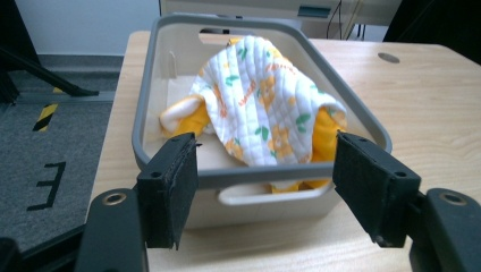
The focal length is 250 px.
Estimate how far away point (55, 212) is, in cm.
80.9
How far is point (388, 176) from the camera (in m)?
0.07
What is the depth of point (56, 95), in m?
1.20
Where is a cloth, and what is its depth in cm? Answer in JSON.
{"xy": [276, 119], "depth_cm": 21.3}
